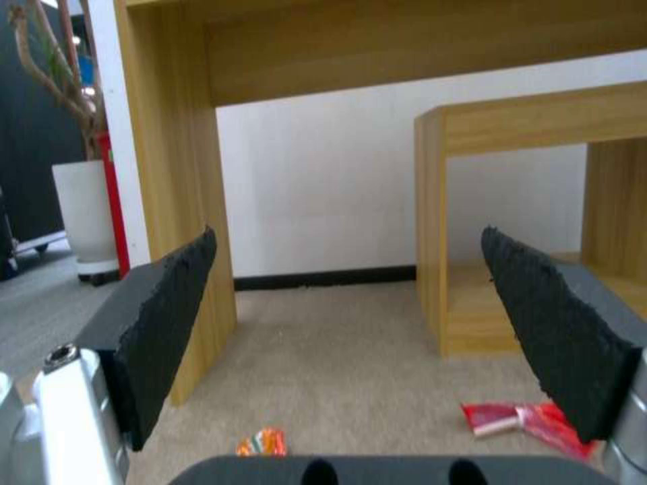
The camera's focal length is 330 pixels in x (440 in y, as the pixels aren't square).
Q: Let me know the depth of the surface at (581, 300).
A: 3.2 inches
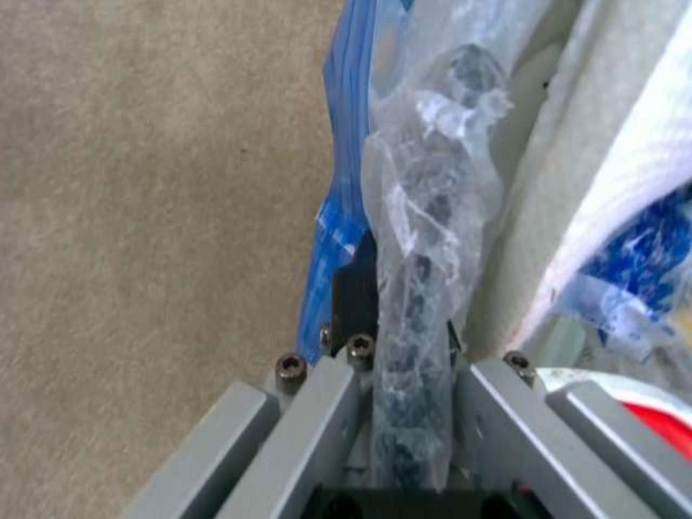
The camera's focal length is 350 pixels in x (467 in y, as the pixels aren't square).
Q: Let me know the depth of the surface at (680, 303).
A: 5.1 inches
